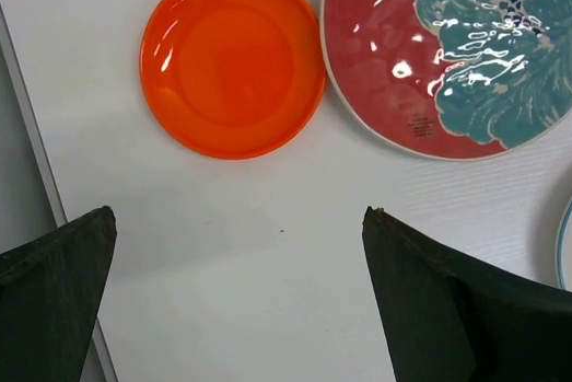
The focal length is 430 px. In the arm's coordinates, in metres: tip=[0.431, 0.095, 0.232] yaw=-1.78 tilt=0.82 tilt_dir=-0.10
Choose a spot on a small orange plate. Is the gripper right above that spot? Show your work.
Small orange plate: pixel (233, 61)
Going straight down, the gripper lands at: (276, 172)
Gap right in the picture ≈ -0.034 m
Gap up in the picture ≈ 0.091 m
Picture right, in the arm's axes = (cos(yaw), sin(yaw)) = (cos(-1.78), sin(-1.78)) = (-0.208, -0.978)
Picture up, in the arm's axes = (-sin(yaw), cos(yaw)) = (0.978, -0.208)
Move = gap right × picture right + gap up × picture up = -0.034 × (-0.208, -0.978) + 0.091 × (0.978, -0.208) = (0.096, 0.014) m
Goal = tip + move = (0.431, 0.095) + (0.096, 0.014) = (0.527, 0.109) m
Distance to move = √(0.096² + 0.014²) = 0.097 m
Lined up (within 0.02 m)? 0.097 ≥ 0.02, so no
